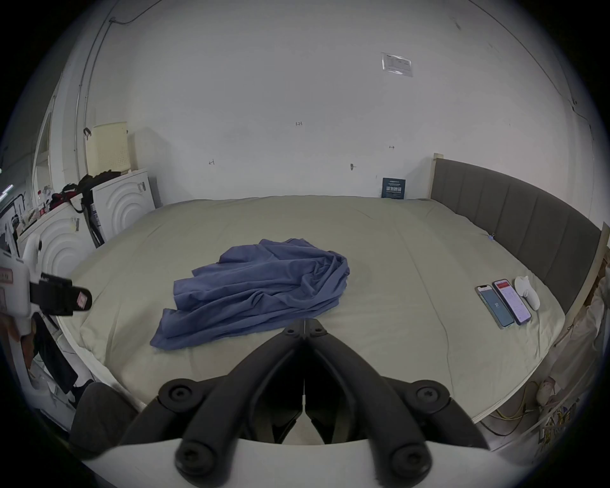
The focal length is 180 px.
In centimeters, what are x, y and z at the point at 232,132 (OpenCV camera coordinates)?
(-50.0, -76.9, 101.6)

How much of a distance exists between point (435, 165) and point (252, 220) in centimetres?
120.6

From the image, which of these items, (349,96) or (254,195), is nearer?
(349,96)

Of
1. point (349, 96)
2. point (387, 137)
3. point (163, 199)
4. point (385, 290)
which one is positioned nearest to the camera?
point (385, 290)

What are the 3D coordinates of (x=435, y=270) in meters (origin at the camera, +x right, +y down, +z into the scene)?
(0.359, 0.071, 0.410)

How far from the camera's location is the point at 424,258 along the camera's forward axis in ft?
1.512

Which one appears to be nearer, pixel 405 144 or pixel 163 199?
pixel 405 144

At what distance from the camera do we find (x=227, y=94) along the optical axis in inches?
34.51

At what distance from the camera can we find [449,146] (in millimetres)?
916

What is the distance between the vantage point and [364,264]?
1.490 feet

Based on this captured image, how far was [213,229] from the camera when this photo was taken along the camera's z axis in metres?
0.661

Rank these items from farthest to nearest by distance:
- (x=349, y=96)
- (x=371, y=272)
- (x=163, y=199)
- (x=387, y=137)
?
(x=163, y=199) → (x=387, y=137) → (x=349, y=96) → (x=371, y=272)

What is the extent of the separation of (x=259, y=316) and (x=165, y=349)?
0.657 feet

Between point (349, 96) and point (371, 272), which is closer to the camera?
point (371, 272)

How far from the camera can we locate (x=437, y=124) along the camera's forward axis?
2.818 ft

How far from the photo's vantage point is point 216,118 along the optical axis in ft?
3.166

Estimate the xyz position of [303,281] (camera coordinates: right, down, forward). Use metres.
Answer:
(-0.004, 0.073, 0.353)

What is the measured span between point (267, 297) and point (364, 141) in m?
1.122

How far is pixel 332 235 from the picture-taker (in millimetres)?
599

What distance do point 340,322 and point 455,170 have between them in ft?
3.522

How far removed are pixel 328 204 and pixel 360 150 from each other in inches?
19.23

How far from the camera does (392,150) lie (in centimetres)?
101.1

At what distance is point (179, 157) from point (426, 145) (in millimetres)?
1856
